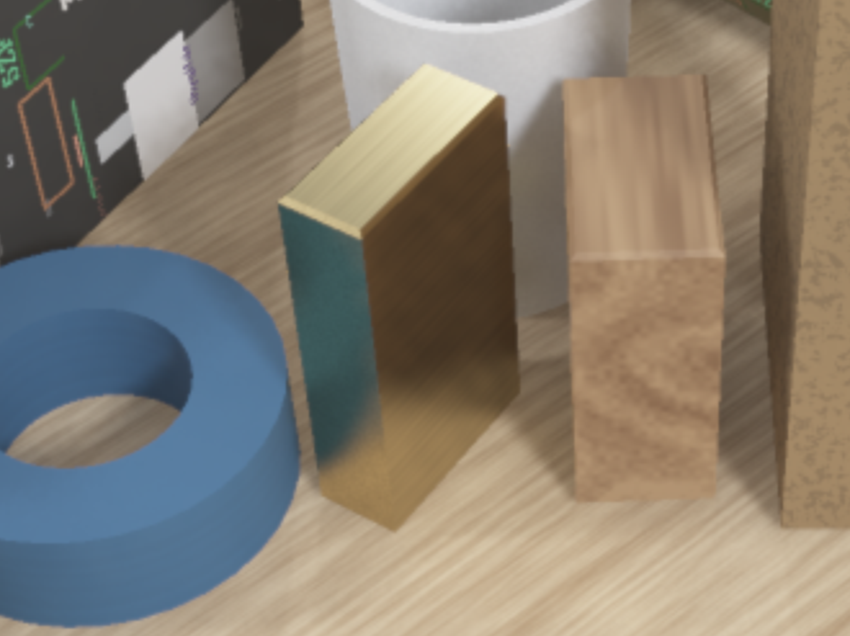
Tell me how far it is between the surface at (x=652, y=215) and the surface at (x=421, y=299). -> 34 mm
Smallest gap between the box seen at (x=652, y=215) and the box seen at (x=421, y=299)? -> 8 mm
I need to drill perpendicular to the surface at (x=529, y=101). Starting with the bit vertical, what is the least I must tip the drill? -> 88 degrees
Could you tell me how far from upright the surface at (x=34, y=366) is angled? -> 0 degrees
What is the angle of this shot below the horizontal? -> 45 degrees
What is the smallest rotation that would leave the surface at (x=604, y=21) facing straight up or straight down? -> 88 degrees
